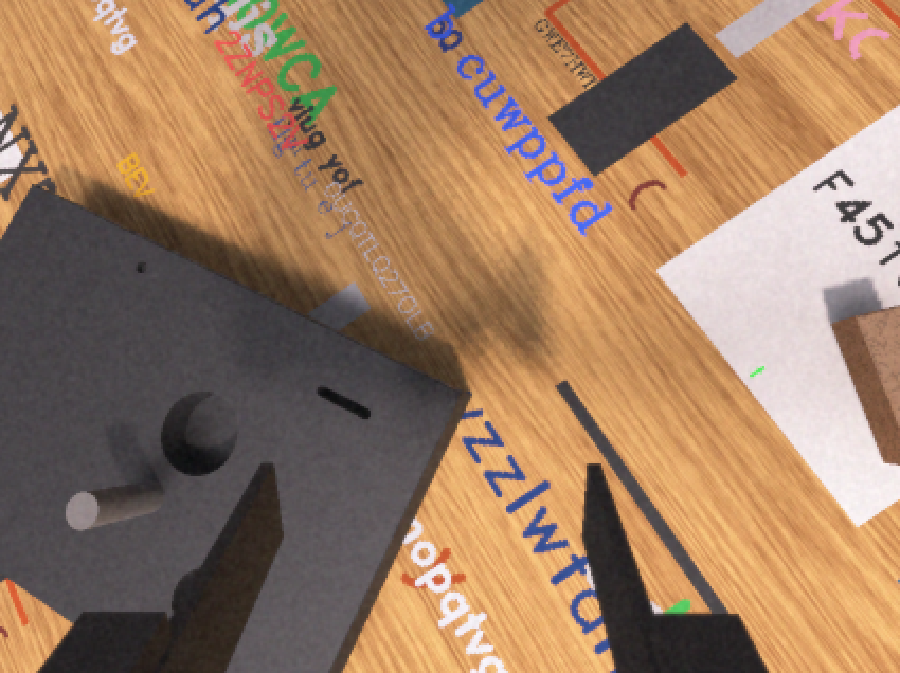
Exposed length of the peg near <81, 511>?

3 centimetres

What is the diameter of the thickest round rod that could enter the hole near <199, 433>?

3 centimetres

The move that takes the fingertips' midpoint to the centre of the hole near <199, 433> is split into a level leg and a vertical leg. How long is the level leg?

11 centimetres

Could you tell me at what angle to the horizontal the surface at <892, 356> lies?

0 degrees

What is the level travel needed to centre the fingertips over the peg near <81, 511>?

13 centimetres

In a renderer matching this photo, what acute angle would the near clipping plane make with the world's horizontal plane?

12 degrees

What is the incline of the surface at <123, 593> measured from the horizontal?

0 degrees

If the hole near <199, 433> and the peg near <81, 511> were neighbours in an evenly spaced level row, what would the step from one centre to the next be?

3 centimetres

